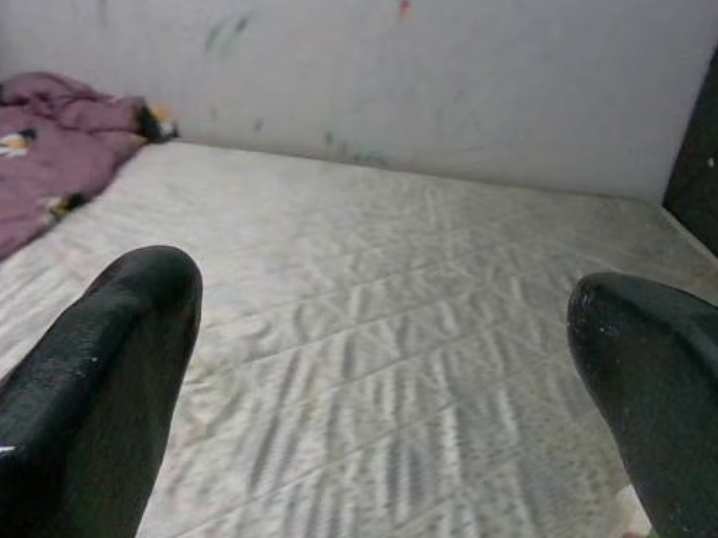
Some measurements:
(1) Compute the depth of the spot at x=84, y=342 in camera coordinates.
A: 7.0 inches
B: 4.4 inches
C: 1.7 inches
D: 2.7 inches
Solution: D
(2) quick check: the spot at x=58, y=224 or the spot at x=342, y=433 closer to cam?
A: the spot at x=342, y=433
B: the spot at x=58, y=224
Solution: A
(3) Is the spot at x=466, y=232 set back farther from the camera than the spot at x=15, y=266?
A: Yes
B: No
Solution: A
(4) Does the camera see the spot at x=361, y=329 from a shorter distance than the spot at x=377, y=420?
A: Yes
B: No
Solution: B
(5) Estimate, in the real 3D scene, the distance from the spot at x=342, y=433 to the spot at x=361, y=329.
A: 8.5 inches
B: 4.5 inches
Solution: A
